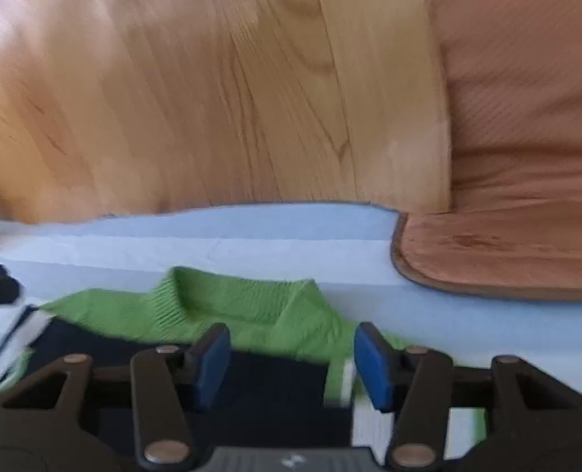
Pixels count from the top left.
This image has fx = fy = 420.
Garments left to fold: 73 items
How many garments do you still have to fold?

73 items

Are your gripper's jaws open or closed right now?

Open

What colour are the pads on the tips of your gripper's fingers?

The pads on the fingertips are blue.

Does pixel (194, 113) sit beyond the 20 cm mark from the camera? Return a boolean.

True

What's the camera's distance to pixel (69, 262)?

44.0 cm

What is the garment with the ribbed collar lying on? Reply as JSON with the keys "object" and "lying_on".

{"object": "garment with the ribbed collar", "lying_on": "pale blue and white striped surface"}

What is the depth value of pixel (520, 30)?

22.7 cm

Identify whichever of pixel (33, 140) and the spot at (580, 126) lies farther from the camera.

Pixel (33, 140)

